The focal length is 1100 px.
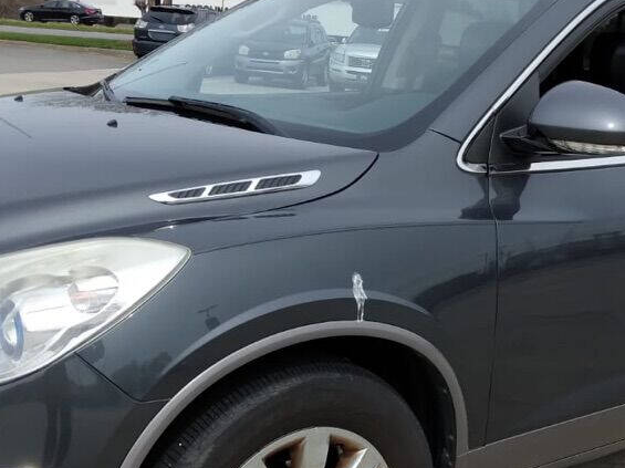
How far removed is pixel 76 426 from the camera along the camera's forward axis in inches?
80.1

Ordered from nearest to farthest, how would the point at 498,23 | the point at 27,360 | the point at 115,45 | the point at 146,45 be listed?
the point at 27,360, the point at 498,23, the point at 146,45, the point at 115,45

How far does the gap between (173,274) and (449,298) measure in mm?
715

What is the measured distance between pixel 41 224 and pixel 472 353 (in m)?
1.06

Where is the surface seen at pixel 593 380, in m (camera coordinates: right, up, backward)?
(0.77, -0.40, -2.96)

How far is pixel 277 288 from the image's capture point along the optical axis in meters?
2.26

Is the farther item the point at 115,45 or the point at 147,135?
the point at 115,45

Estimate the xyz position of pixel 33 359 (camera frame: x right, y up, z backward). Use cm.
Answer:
(-51, -23, -204)

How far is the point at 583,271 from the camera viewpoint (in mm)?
2829

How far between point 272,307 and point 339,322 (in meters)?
0.18

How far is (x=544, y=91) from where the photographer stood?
2887mm

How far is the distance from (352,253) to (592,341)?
87 centimetres

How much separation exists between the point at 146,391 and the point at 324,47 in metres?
1.63

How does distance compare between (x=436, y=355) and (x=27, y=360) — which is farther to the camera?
(x=436, y=355)

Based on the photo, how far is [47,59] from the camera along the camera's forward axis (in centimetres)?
2778

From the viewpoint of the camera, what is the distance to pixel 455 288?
101 inches

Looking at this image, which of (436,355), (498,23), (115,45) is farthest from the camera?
(115,45)

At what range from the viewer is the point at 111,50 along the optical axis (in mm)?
34805

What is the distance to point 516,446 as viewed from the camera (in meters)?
2.86

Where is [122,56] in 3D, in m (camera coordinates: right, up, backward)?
(-5.63, 5.25, -33.31)

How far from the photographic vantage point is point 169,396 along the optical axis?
210 cm

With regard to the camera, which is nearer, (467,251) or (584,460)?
(467,251)

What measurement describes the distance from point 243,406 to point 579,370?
43.3 inches
